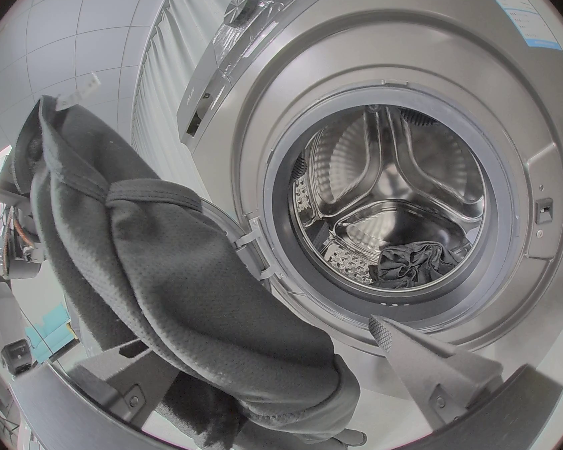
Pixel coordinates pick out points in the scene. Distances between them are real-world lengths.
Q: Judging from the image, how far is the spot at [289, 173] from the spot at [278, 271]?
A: around 0.18 meters
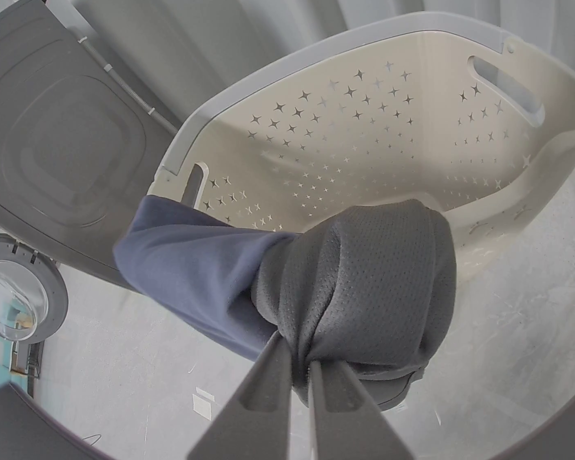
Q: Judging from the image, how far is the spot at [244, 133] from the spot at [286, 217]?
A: around 0.19 meters
